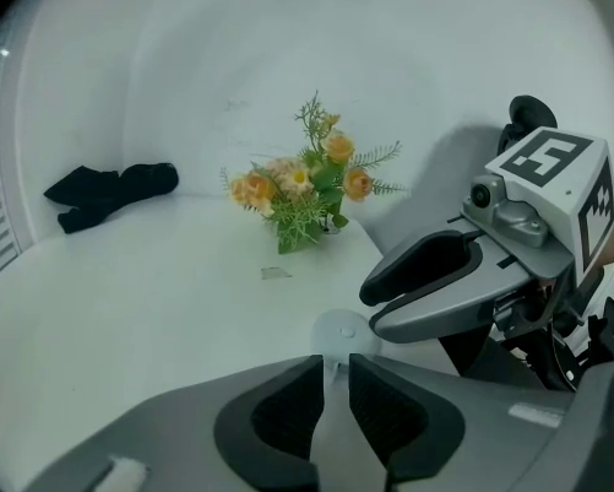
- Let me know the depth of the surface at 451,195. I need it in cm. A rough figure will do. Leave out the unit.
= 41
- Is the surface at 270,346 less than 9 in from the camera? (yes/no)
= yes
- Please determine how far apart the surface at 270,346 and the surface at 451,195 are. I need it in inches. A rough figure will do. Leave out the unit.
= 22
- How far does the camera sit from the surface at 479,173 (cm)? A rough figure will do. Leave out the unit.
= 37
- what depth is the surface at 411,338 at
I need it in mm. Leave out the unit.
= 86
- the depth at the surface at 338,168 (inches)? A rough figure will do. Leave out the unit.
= 8
